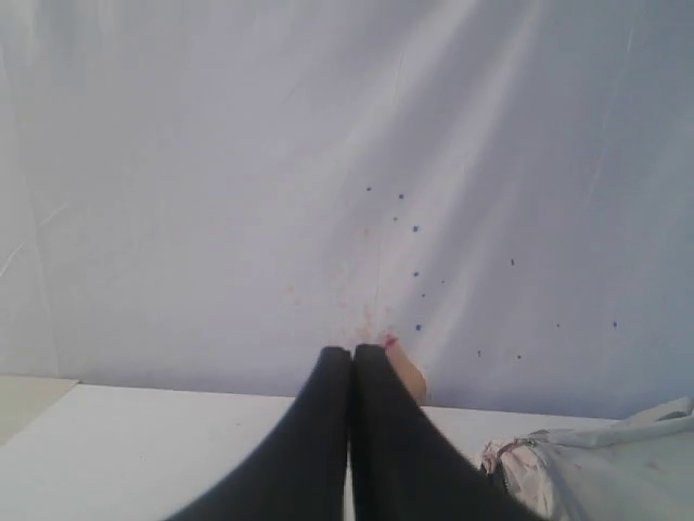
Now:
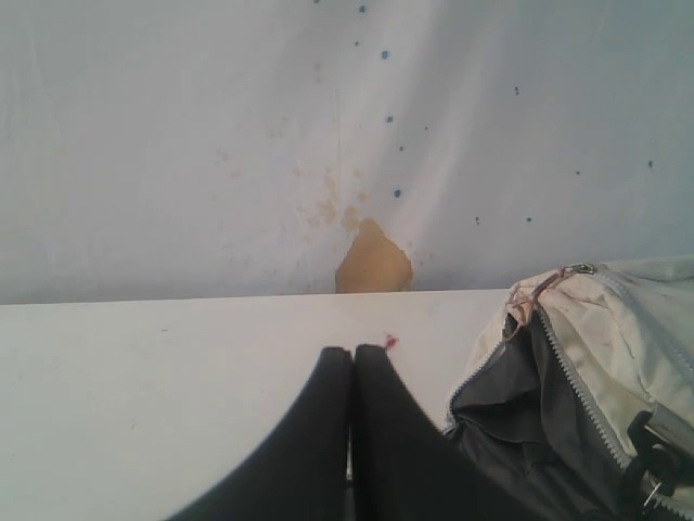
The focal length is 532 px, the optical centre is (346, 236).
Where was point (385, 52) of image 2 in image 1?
[416, 227]
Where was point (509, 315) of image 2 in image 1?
[482, 464]
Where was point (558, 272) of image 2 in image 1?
[513, 442]
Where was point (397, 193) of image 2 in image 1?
[418, 327]
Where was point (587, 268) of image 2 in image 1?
[530, 442]
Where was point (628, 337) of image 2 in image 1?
[546, 496]
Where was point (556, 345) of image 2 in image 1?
[509, 490]
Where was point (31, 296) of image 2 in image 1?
[132, 378]
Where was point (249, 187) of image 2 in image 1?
[306, 313]
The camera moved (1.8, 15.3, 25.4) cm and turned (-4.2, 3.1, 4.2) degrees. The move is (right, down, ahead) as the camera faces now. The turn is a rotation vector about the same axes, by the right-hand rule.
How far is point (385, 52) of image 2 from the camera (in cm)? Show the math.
In image 1: (416, 227)
Lens distortion: small
Without the rotation = (416, 227) rotated by (4.2, -3.1, -4.2) degrees = (385, 184)
Shift in y = 184 - 52 = 132 px
Pixels from centre = 184 - 236 = -52 px
Depth = (focal length * move down - pixels from centre * move ahead) / shift = (532 * 15.3 - (-52) * 25.4) / 132 = (8139.6 - (-1320.8)) / 132 = 9460.4 / 132 = 71.7 cm
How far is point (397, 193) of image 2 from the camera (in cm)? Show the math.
In image 1: (418, 327)
Lens distortion: small
Without the rotation = (418, 327) rotated by (4.2, -3.1, -4.2) degrees = (393, 283)
Shift in y = 283 - 193 = 90 px
Pixels from centre = 283 - 236 = 47 px
Depth = (focal length * move down - pixels from centre * move ahead) / shift = (532 * 15.3 - 47 * 25.4) / 90 = (8139.6 - 1193.8) / 90 = 6945.8 / 90 = 77.2 cm
